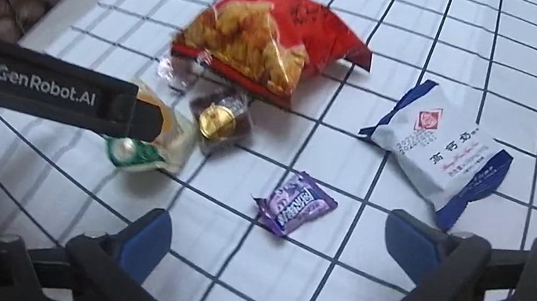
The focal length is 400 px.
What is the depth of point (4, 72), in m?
0.097
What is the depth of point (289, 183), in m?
0.212
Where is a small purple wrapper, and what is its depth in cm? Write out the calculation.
Position in the image: (298, 200)
Edge pixels: (261, 223), (320, 187)
Size in the image = sqrt((320 - 261)^2 + (223 - 187)^2) = 69 px
Actual size: about 3.7 cm
Distance = focal length * actual size / size in the image = 400 * 3.7 / 69 = 21.4 cm
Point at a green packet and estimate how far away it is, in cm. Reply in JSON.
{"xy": [169, 152], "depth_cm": 22.0}
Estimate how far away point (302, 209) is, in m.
0.203
